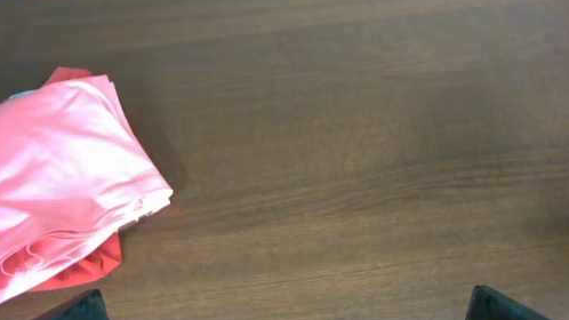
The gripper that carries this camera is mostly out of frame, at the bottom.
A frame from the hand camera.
Prompt: How far must I push the gripper forward so the fingertips line up with the pink fabric at (41, 175)? Measure in centimeters.
Response: The along-axis distance from the fingertips to the pink fabric at (41, 175) works out to 22.3 centimetres.

Prompt: Where does the pink fabric at (41, 175) sit laterally compared with the fingertips? Measure in centimeters.
Response: In the left-right direction, the pink fabric at (41, 175) is displaced from the claw by 22.1 centimetres left.

